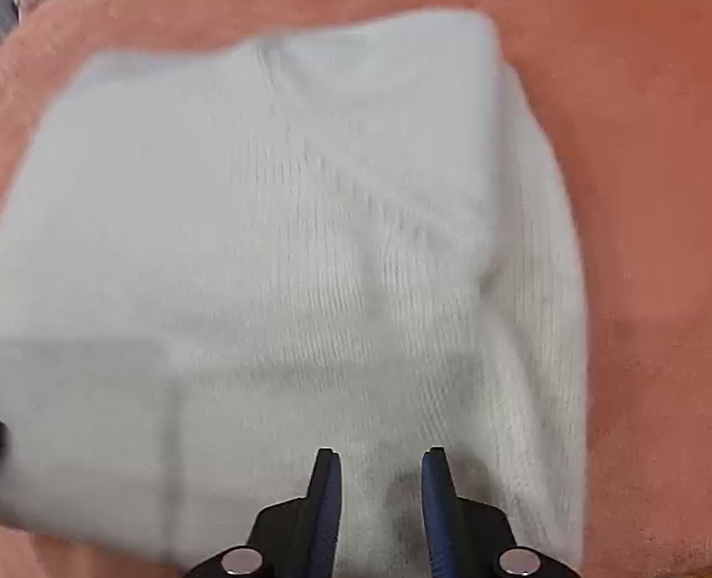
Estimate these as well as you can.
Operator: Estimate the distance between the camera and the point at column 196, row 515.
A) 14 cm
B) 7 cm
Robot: A) 14 cm
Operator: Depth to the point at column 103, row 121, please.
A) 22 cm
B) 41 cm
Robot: A) 22 cm
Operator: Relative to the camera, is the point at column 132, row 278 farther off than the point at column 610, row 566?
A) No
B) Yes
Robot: B) Yes
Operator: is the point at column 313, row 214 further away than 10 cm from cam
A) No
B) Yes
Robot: B) Yes
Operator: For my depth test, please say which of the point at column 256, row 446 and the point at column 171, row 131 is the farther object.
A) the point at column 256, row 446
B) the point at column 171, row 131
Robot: B) the point at column 171, row 131
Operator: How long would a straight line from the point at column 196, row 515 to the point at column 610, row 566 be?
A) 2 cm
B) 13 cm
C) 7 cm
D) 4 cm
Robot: B) 13 cm
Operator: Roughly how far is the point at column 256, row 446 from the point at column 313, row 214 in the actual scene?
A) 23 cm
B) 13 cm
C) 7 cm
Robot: C) 7 cm
